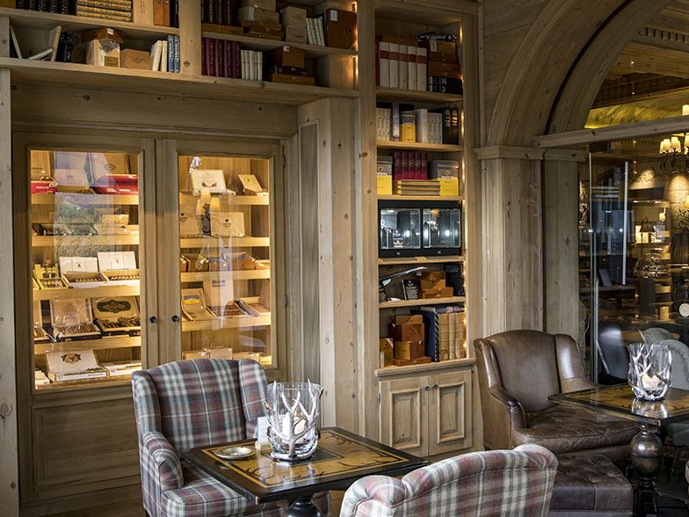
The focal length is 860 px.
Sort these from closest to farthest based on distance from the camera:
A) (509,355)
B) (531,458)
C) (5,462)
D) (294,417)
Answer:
(531,458) < (294,417) < (5,462) < (509,355)

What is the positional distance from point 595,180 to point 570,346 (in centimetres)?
115

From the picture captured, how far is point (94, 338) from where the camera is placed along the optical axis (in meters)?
5.37

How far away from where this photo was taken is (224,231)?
5814 mm

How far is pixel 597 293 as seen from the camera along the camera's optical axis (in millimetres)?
5863

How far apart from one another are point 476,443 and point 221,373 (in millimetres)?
2452

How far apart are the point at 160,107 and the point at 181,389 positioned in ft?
6.44

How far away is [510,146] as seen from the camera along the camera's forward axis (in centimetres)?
606

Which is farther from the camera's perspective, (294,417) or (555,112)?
(555,112)

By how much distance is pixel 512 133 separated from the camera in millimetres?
6077

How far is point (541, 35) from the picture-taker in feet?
18.7

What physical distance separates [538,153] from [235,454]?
3.57m

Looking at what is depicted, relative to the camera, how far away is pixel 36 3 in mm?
4645

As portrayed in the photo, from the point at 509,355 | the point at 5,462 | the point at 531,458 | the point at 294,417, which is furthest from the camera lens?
the point at 509,355

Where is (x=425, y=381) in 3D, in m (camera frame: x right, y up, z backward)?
(0.56, -0.85, -5.96)

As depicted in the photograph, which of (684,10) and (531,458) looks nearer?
(531,458)

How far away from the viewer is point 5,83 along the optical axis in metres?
4.54

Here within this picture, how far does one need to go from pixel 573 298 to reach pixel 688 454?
135cm

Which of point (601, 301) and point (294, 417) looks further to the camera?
point (601, 301)

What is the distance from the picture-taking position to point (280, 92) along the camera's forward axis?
5451 millimetres

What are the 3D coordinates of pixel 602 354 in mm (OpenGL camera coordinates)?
(1776, -662, -5918)

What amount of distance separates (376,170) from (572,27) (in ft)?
5.28

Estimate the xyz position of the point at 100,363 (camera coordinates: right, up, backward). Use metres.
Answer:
(-1.53, -0.66, -5.40)
